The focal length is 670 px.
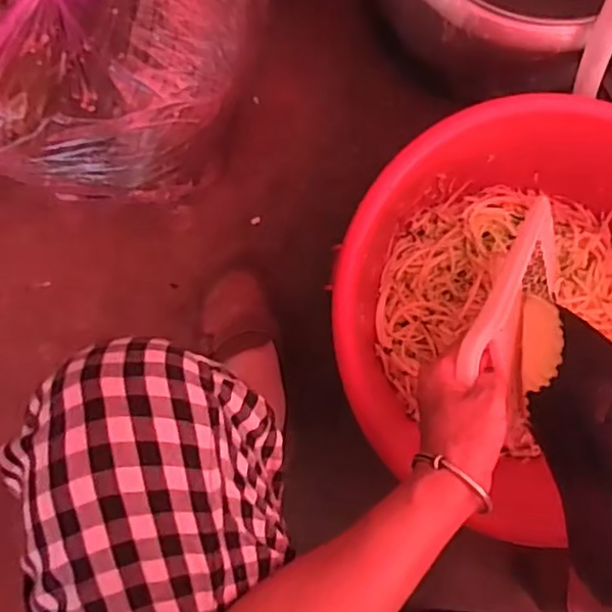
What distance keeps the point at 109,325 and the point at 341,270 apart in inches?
14.15

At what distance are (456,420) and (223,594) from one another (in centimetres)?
17.6

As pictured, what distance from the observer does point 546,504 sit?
50.8cm

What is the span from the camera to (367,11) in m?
0.814

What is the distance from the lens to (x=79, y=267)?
84.9 cm

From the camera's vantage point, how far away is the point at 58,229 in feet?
2.782

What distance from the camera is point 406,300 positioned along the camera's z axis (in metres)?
0.793

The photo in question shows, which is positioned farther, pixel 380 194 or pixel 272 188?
pixel 272 188

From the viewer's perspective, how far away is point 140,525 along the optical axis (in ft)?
1.140

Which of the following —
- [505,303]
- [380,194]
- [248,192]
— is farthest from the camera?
[248,192]

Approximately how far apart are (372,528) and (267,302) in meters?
0.421

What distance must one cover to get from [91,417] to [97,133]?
411 millimetres

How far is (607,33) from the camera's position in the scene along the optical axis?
22.28 inches

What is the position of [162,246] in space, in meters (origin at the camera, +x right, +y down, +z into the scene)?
(-0.165, -0.073, 0.834)

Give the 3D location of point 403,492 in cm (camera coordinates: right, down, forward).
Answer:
(6.2, 11.6, 42.7)

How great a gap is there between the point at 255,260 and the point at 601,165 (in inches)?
16.17

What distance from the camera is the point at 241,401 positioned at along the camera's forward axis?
1.353 ft

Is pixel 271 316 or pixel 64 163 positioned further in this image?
pixel 271 316

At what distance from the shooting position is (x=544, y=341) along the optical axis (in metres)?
0.493

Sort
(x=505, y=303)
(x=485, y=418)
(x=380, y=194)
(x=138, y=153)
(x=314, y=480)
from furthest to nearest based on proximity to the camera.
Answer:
(x=314, y=480), (x=138, y=153), (x=380, y=194), (x=505, y=303), (x=485, y=418)

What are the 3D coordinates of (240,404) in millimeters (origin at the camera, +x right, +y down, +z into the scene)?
(-36, 57, 412)

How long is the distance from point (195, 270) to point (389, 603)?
0.509m

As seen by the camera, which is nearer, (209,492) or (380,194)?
(209,492)
